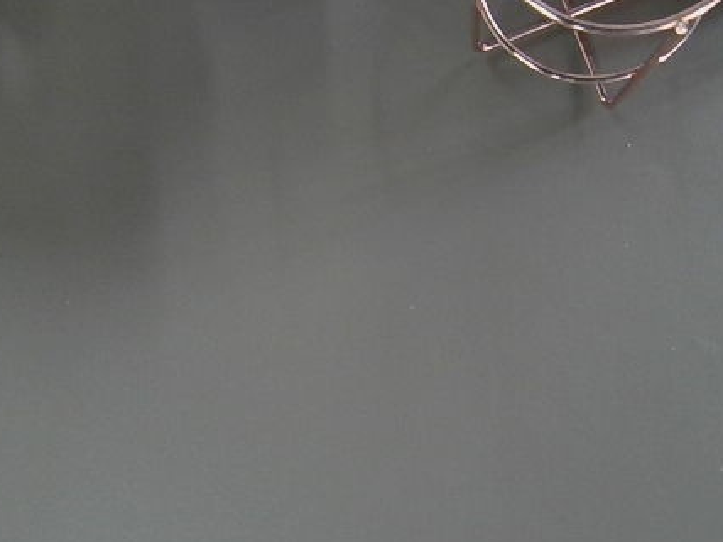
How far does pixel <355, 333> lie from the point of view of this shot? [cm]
35.6 centimetres

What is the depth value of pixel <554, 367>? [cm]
34.4 centimetres

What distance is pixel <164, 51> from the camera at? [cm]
36.7 centimetres

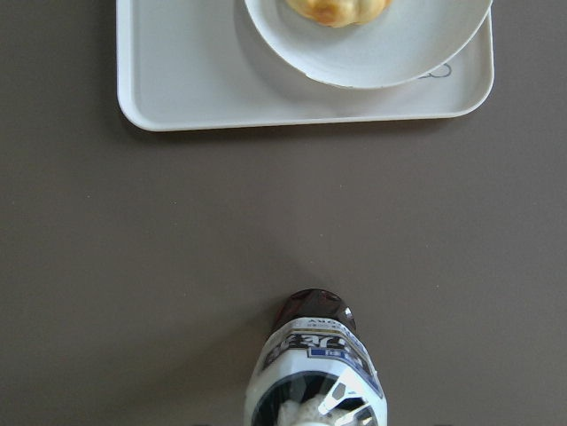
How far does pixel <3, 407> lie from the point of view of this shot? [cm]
35.7 centimetres

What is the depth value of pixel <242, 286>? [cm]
34.5 centimetres

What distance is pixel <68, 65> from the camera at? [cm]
36.2 centimetres

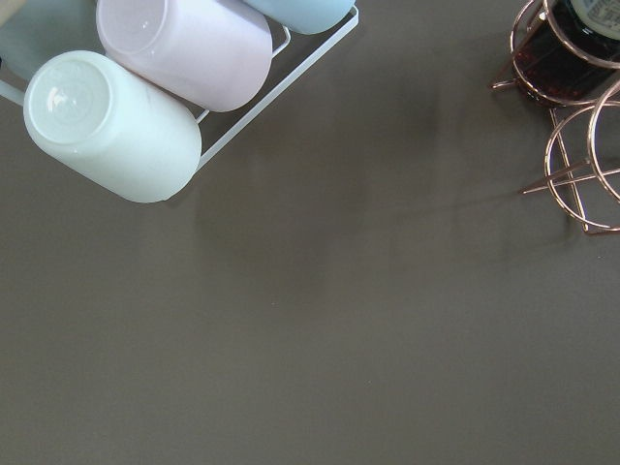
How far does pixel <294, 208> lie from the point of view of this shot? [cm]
38.0 centimetres

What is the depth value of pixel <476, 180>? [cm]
36.8 centimetres

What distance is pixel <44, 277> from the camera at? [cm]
39.5 centimetres

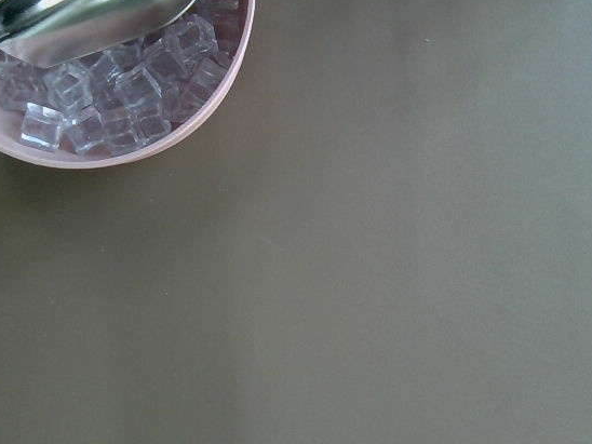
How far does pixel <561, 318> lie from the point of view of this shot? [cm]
36.5 centimetres

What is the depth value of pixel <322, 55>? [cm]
37.1 centimetres

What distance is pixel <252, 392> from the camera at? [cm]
36.5 centimetres

